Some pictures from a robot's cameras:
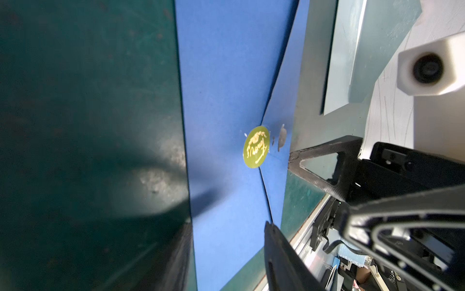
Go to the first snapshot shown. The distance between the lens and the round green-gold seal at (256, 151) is 12.6 centimetres.
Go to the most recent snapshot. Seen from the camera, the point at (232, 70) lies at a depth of 9.3 centimetres.
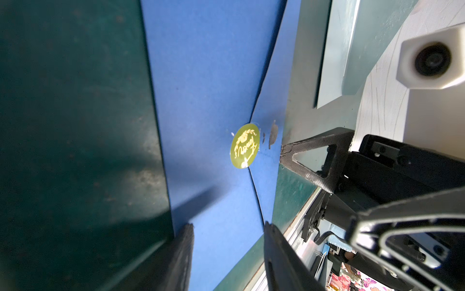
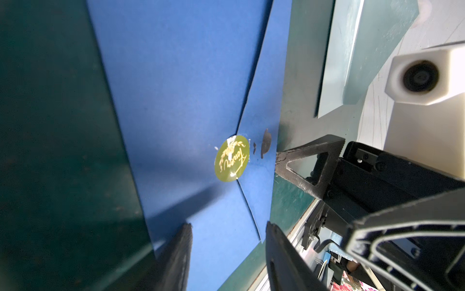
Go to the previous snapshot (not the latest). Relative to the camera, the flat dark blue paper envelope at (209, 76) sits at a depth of 7.8 centimetres.
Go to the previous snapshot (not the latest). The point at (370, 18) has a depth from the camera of 21.3 centimetres.
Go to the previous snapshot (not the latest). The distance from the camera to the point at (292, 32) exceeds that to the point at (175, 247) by 4.5 centimetres.
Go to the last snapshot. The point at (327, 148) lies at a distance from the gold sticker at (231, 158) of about 10.1 centimetres.
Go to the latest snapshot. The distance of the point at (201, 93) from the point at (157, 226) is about 6.5 centimetres.
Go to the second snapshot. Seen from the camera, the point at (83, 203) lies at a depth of 5.6 centimetres.
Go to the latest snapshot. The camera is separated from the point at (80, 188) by 5.6 centimetres.
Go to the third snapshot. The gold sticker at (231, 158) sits 10.8 centimetres from the camera.
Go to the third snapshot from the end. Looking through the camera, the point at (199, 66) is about 7.8 centimetres away.
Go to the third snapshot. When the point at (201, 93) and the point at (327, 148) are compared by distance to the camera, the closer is the point at (201, 93).
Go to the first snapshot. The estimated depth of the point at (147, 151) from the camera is 7.1 centimetres.
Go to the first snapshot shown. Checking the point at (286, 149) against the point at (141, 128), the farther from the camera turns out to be the point at (286, 149).
